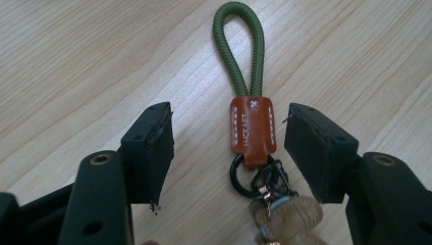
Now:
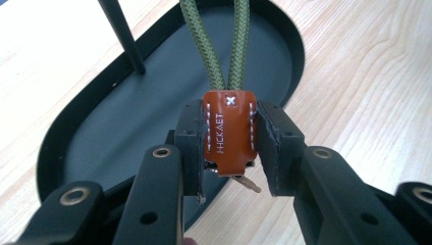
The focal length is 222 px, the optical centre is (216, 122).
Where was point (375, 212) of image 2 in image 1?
on the gripper
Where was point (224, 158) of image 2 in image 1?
moved
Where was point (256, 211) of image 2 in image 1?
out of view
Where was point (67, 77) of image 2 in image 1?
out of view
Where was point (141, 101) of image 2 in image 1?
out of view
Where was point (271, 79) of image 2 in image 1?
out of view
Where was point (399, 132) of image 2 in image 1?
out of view
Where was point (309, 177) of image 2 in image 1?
on the gripper
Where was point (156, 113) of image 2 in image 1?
out of view
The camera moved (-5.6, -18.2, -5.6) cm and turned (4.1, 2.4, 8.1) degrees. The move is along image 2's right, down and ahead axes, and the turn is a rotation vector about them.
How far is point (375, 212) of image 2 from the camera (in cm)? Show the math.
Match in image 1: it moves with the camera, so can't triangulate
Estimated depth ≈ 5.3 cm
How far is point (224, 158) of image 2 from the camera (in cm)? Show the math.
Match in image 1: it moved, so can't triangulate
Estimated depth ≈ 9.8 cm
